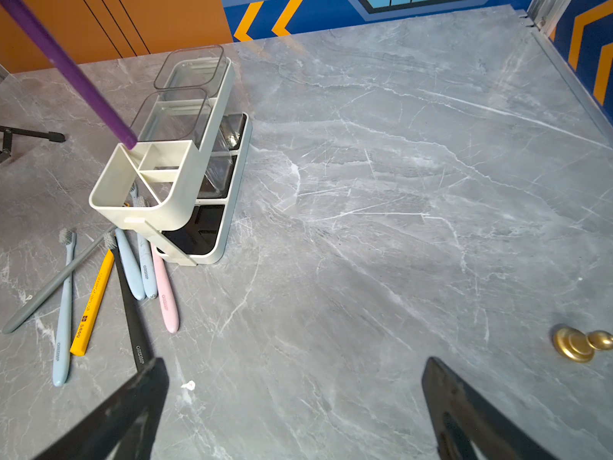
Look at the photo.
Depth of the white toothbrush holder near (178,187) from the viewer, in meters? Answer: Close to 0.218 meters.
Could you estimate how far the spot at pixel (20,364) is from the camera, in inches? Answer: Around 10.8 inches.
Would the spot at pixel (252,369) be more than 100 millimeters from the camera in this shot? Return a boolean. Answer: true
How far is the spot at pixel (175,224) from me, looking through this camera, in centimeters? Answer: I'd estimate 22.6 centimeters.
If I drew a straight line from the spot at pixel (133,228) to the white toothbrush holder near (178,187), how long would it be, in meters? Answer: ~0.060 meters
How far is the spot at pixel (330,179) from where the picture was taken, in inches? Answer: The camera is 13.4 inches from the spot at pixel (330,179).
